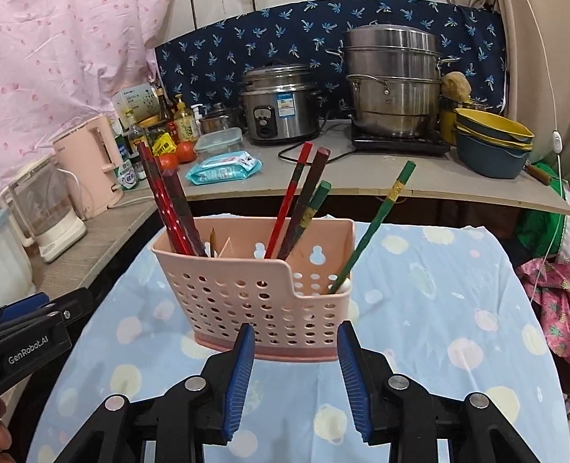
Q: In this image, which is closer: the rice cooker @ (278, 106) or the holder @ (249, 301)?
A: holder
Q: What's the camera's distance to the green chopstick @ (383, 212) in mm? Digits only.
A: 228
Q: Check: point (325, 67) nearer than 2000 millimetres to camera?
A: yes
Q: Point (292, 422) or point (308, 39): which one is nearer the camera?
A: point (292, 422)
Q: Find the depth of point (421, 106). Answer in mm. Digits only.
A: 625
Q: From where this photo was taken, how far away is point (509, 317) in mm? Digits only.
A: 272
